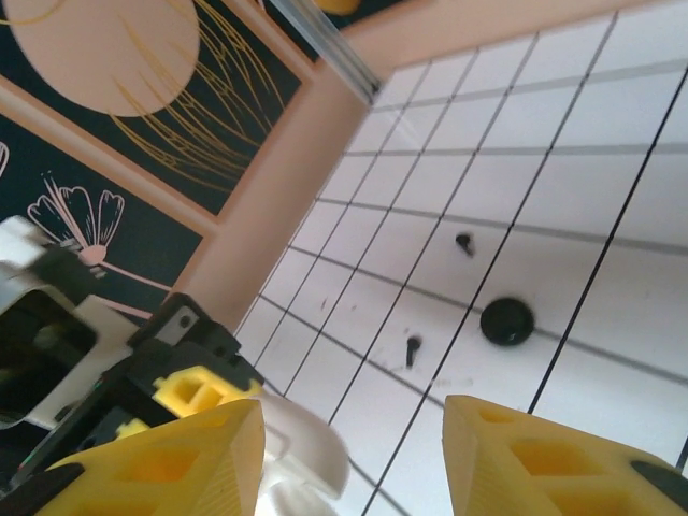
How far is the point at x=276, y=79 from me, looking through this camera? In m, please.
About 0.783 meters

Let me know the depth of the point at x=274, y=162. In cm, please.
About 80.6 centimeters

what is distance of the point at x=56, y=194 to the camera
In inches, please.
About 24.4 inches

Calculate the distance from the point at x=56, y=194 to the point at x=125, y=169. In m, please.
About 0.102 meters

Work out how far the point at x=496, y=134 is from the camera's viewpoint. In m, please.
About 0.540 meters

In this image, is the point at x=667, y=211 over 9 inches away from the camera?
Yes

